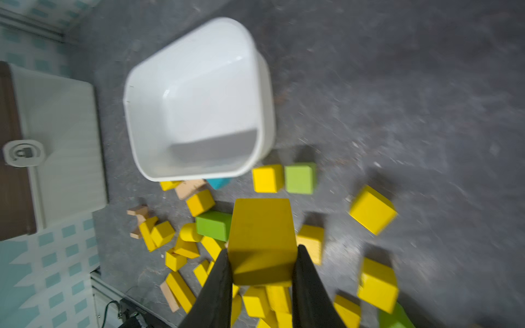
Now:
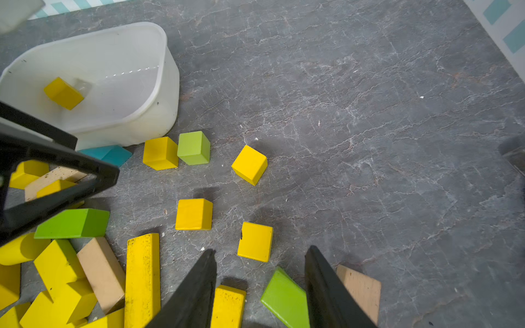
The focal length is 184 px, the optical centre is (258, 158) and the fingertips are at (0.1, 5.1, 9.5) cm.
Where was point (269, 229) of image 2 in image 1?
[394, 286]
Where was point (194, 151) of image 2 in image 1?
[304, 187]
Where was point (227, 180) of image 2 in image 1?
[339, 209]
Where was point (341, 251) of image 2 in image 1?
[482, 313]
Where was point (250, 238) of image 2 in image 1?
[372, 290]
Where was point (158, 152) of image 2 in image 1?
[267, 186]
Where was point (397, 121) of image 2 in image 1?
out of view
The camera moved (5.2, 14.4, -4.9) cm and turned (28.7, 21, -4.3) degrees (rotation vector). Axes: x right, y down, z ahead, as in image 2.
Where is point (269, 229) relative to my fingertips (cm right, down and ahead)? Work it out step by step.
Match in image 1: (394, 286)
Lens distortion: small
Without the rotation = (394, 286) rotated by (-28.7, -21, 4.3) degrees = (345, 461)
Shift in y = 461 - 229 = 232 px
Pixels from centre = 461 - 158 = 303 px
Depth = (focal length · move down - pixels from centre · move ahead) / shift = (184 · 14.4 - 303 · (-4.9)) / 232 = (2649.6 - (-1484.7)) / 232 = 4134.3 / 232 = 17.8 cm
Right of the camera ≈ 1.1 cm
Down from the camera ≈ 6.4 cm
From the fingertips = (right, down, depth) - fingertips = (1.1, 6.4, 17.8) - (0.1, 5.1, 9.5) = (1.0, 1.3, 8.3) cm
Would closing now pinch that exact spot? no
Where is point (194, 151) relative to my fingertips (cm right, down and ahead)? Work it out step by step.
Match in image 1: (304, 187)
Lens distortion: small
Without the rotation = (304, 187) rotated by (-28.7, -21, 4.3) degrees = (230, 300)
Shift in y = 300 - 151 = 149 px
Pixels from centre = 300 - 158 = 142 px
Depth = (focal length · move down - pixels from centre · move ahead) / shift = (184 · 14.4 - 142 · (-4.9)) / 149 = (2649.6 - (-695.8)) / 149 = 3345.4 / 149 = 22.5 cm
Right of the camera = (x - centre x) · depth / focal length = (194 - 258) · 22.5 / 184 = -7.8 cm
Down from the camera = (y - centre y) · depth / focal length = (151 - 158) · 22.5 / 184 = -0.9 cm
From the fingertips = (right, down, depth) - fingertips = (-7.8, -0.9, 22.5) - (0.1, 5.1, 9.5) = (-7.9, -6.0, 13.0) cm
Would closing now pinch that exact spot? no
